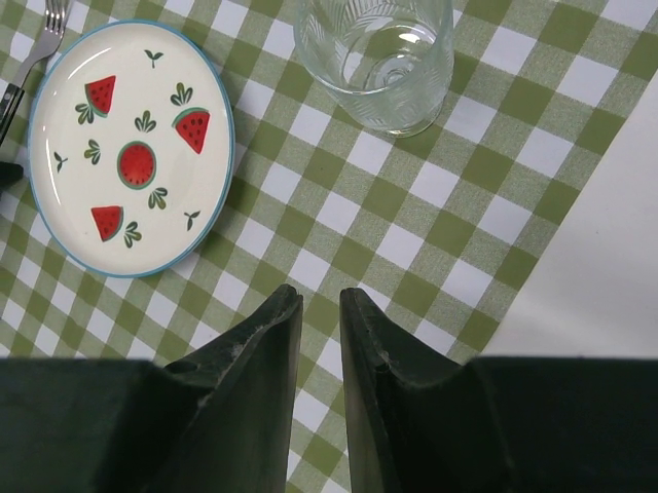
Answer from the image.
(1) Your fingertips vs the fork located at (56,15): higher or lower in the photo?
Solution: lower
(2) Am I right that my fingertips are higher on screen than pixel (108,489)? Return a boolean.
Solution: true
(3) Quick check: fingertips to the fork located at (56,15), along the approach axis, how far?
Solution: 30.9 cm
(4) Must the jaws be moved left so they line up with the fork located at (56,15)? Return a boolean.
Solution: true
